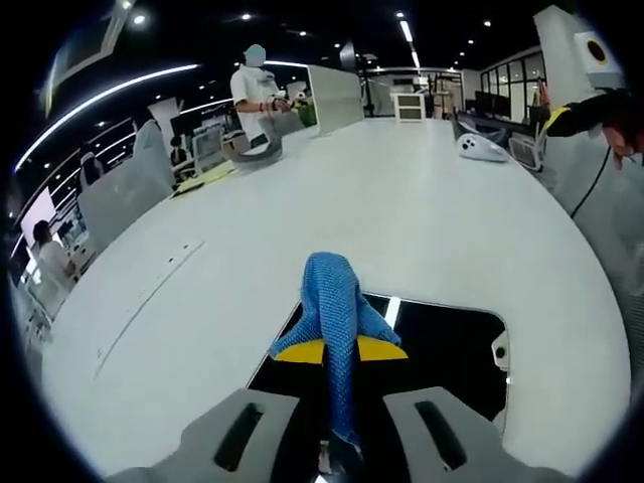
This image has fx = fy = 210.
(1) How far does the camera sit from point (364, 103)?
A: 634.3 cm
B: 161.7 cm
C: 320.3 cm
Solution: B
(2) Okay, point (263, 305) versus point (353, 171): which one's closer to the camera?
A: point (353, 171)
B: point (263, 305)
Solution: B
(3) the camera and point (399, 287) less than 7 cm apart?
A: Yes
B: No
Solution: B
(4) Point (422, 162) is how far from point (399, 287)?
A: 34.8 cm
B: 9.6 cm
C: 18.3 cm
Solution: A
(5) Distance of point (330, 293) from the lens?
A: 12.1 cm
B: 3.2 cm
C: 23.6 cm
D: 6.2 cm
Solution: A
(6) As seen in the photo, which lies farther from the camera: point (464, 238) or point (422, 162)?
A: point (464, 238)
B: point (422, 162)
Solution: B
